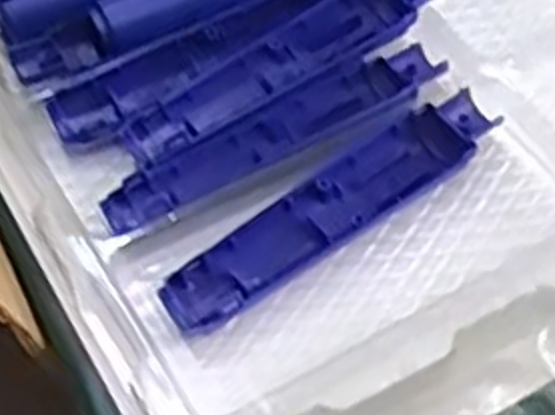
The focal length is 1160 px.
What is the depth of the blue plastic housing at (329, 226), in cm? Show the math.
Edges: (169, 317), (482, 112)
Real size ≈ 16.1 cm
Apparent size = √((482 - 169)² + (317 - 112)²) = 374 px
Depth = focal length · real size / apparent size = 1160 · 16.1 / 374 = 49.9 cm
